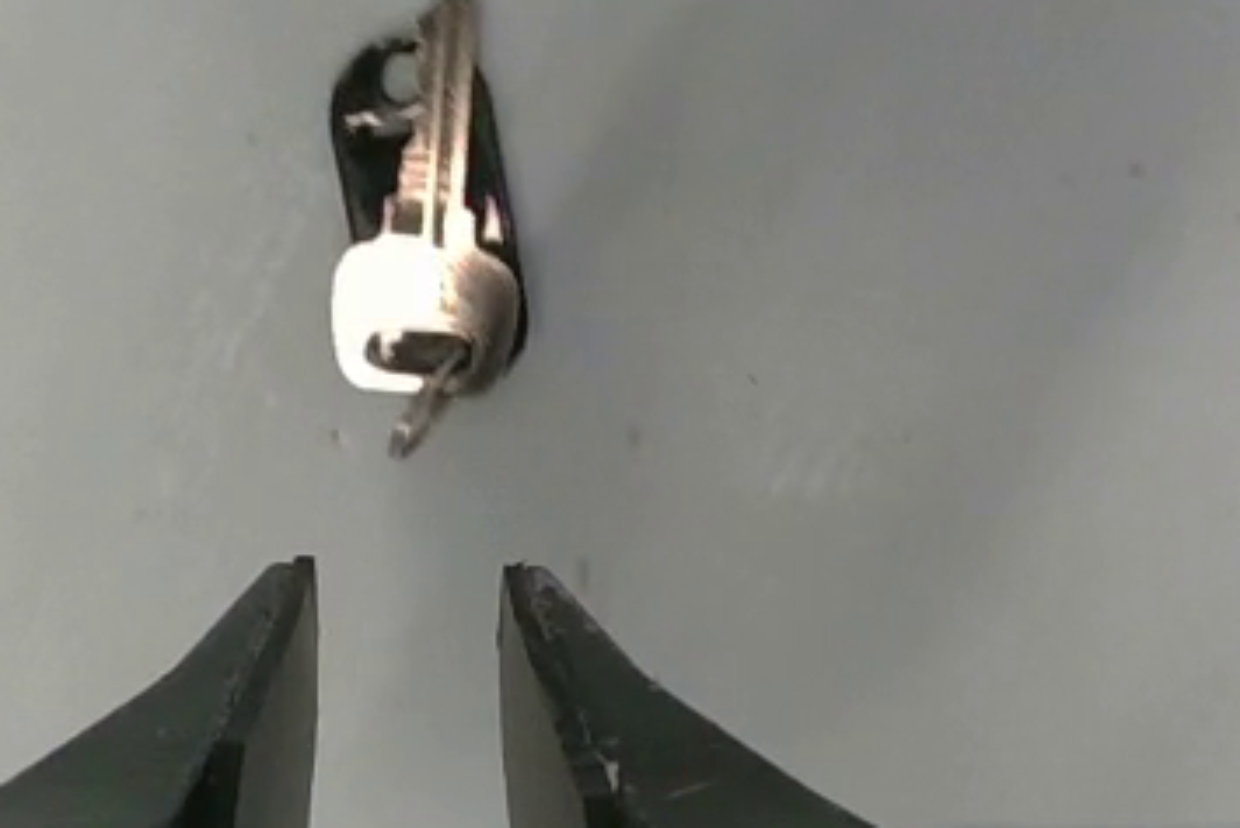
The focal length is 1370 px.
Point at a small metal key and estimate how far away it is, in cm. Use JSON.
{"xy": [427, 288], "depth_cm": 18.8}
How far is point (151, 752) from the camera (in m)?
0.093
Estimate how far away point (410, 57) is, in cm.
18.9
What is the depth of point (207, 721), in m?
0.099
